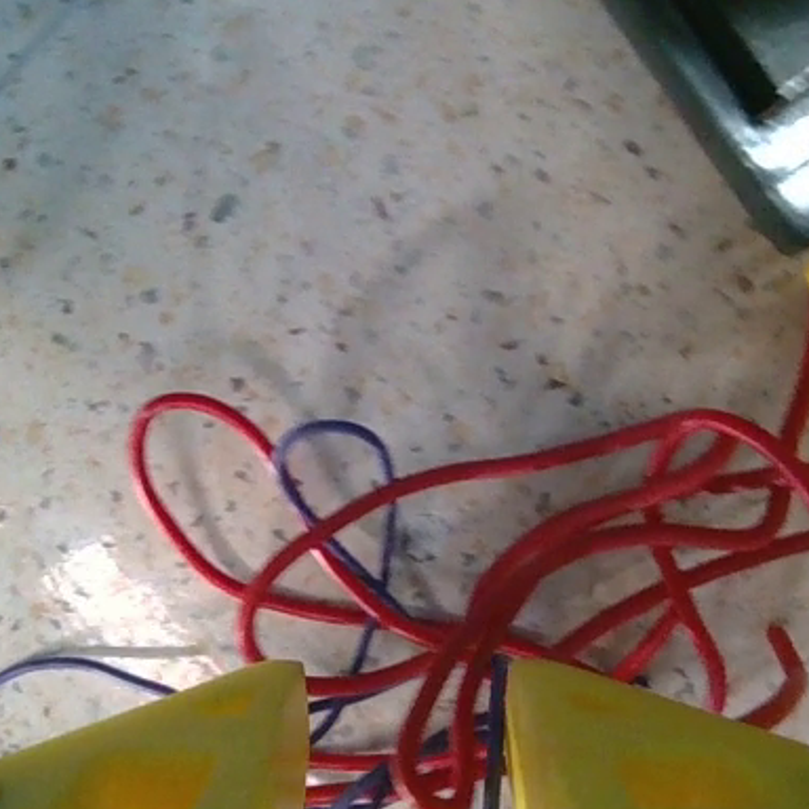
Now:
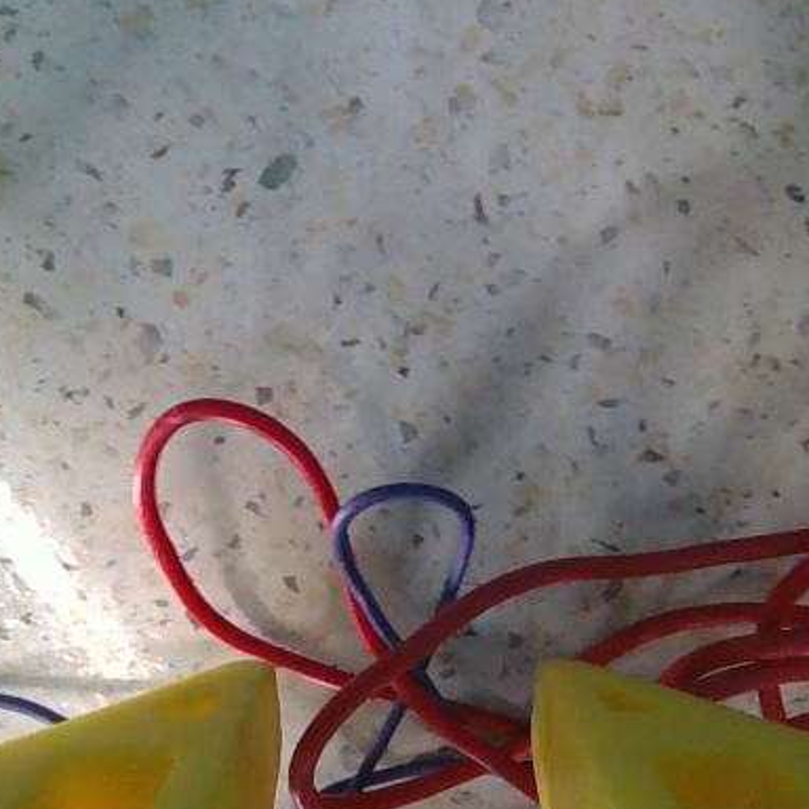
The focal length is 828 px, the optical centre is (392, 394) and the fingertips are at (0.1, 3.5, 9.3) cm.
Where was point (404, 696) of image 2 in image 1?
[373, 616]
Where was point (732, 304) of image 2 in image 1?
[596, 246]
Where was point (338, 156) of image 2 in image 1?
[267, 188]
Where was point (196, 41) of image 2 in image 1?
[153, 123]
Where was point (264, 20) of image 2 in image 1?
[199, 97]
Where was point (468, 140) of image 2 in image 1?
[363, 156]
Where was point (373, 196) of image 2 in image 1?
[298, 214]
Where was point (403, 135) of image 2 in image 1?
[313, 163]
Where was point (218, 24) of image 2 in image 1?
[166, 107]
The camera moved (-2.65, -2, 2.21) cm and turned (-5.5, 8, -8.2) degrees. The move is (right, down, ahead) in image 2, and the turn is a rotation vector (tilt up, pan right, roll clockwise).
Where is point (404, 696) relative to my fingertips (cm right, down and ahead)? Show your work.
In image 1: (373, 616)
Lens distortion: small
Corrected for the turn = (373, 616) rotated by (5.5, -8, 8.2) degrees = (232, 522)
Shift in y = 522 - 696 = -174 px
Pixels from centre = 522 - 394 = 128 px
Depth = (focal length * move down - pixels from centre * move ahead) / shift = (828 * (-2) - 128 * 2.21) / (-174) = (-1656 - 282.88) / (-174) = -1938.88 / (-174) = 11.1 cm
Right of the camera = (x - centre x) * depth / focal length = (404 - 392) * 11.1 / 828 = 0.2 cm
Down from the camera = (y - centre y) * depth / focal length = (696 - 394) * 11.1 / 828 = 4.0 cm
From the fingertips = (right, down, depth) - fingertips = (0.2, 4.0, 11.1) - (0.1, 3.5, 9.3) = (0.1, 0.5, 1.8) cm
Between the fingers? maybe
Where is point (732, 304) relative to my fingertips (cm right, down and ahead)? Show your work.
In image 1: (596, 246)
Lens distortion: small
Corrected for the turn = (596, 246) rotated by (5.5, -8, 8.2) degrees = (504, 190)
Shift in x = 504 - 732 = -228 px
Pixels from centre = 504 - 392 = 112 px
Depth = (focal length * move right - pixels from centre * move ahead) / shift = (828 * (-2.65) - 112 * 2.21) / (-228) = (-2194.2 - 247.52) / (-228) = -2441.72 / (-228) = 10.7 cm
Right of the camera = (x - centre x) * depth / focal length = (732 - 392) * 10.7 / 828 = 4.4 cm
Down from the camera = (y - centre y) * depth / focal length = (304 - 394) * 10.7 / 828 = -1.2 cm
From the fingertips = (right, down, depth) - fingertips = (4.4, -1.2, 10.7) - (0.1, 3.5, 9.3) = (4.3, -4.7, 1.4) cm
Between the fingers? no
